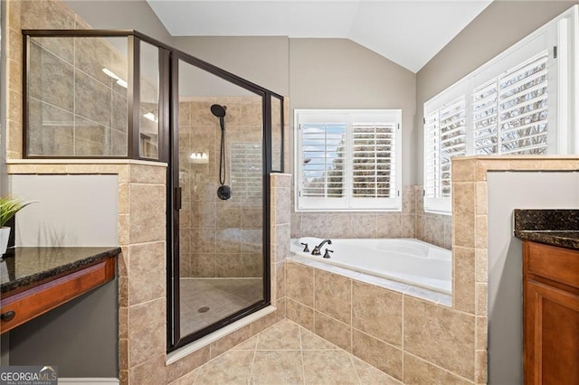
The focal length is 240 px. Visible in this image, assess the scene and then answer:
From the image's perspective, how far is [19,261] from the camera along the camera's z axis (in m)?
0.98

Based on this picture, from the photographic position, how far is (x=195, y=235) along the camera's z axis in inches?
75.2

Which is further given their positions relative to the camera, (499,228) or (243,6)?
(243,6)

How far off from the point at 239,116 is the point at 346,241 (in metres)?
1.73

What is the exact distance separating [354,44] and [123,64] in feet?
8.17

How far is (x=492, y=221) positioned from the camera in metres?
1.11

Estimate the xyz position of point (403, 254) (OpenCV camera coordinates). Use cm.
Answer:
(113, 61, 232)

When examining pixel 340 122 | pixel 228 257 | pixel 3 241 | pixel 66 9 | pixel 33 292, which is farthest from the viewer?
pixel 340 122

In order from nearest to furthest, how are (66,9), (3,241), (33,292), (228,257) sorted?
1. (33,292)
2. (3,241)
3. (66,9)
4. (228,257)

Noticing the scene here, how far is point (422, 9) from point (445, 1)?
0.56 ft

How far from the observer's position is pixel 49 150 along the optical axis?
4.17ft

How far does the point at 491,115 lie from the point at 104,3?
3.04 metres

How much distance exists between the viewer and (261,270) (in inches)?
80.7

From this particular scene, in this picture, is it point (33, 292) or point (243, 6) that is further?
point (243, 6)

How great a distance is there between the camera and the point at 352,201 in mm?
2820

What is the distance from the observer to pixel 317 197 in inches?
112

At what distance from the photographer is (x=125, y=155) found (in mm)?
1251

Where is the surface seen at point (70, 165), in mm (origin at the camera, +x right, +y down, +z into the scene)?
(-1110, -135, 1194)

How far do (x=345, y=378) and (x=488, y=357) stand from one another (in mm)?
748

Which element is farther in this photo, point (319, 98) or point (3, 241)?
point (319, 98)

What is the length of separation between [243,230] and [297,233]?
82cm

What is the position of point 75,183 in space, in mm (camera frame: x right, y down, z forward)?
(-1089, -44, 1202)

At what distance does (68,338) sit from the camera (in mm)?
1194
